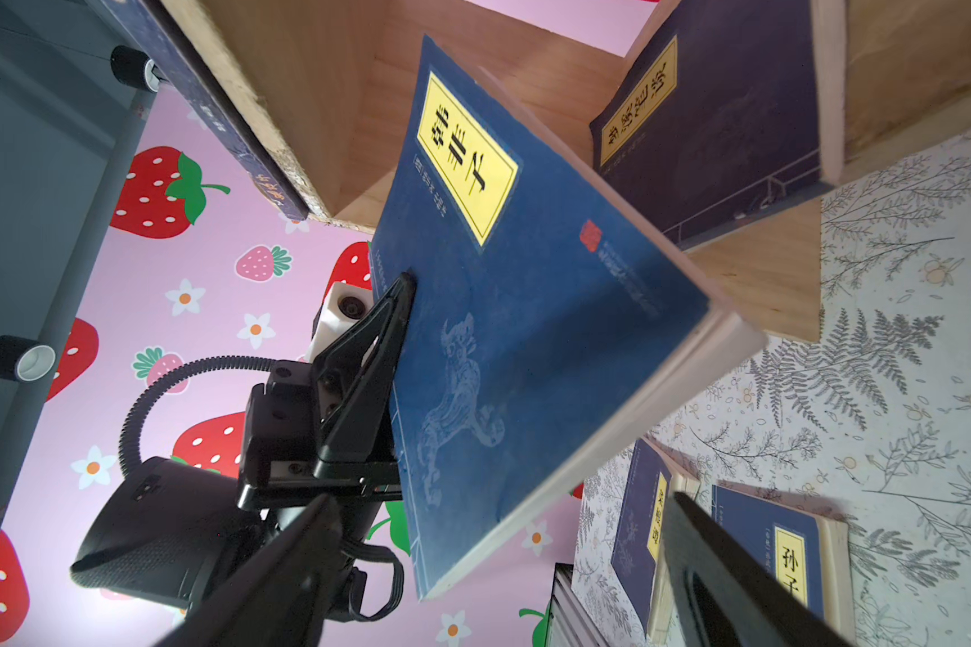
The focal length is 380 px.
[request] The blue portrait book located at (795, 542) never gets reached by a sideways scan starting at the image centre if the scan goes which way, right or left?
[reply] left
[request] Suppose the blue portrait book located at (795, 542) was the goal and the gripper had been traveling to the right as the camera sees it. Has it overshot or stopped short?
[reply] stopped short
